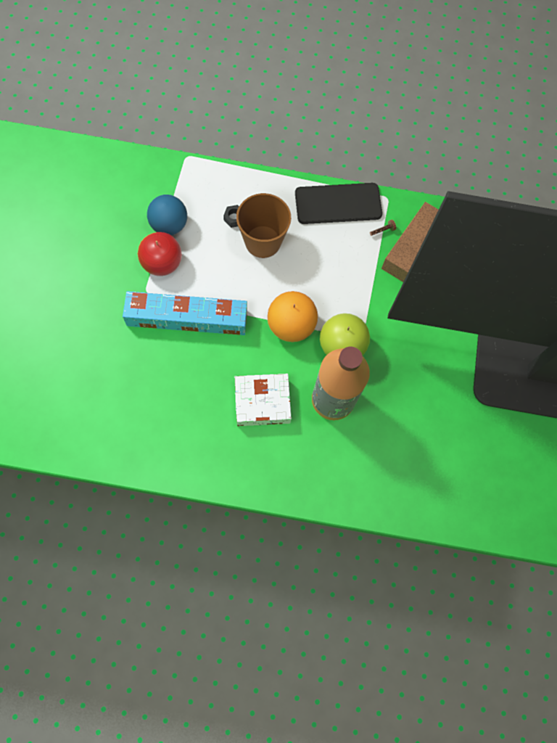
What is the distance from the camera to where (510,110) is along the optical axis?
7.209 ft

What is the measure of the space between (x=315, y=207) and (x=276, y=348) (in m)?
0.264

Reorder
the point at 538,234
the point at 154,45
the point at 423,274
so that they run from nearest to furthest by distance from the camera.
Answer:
the point at 538,234 → the point at 423,274 → the point at 154,45

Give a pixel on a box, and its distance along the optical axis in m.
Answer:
[262, 400], 1.069 m

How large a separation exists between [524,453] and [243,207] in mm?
589

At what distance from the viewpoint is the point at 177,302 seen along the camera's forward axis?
1.101 m

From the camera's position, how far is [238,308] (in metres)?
1.102

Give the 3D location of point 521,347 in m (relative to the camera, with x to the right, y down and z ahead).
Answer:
(0.394, -0.038, 1.134)

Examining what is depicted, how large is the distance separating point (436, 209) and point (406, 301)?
0.267 m

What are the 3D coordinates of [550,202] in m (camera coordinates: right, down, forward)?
(0.818, -0.509, 2.100)

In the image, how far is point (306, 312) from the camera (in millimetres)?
1073

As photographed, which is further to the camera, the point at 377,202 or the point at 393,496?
the point at 377,202

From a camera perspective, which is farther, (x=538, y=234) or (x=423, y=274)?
(x=423, y=274)

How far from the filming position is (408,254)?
1145 mm

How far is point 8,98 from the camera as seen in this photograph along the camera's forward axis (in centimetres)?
213.8

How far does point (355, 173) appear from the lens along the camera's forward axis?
210.4cm

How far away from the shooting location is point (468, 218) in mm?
768

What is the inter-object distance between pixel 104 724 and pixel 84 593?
0.972 feet
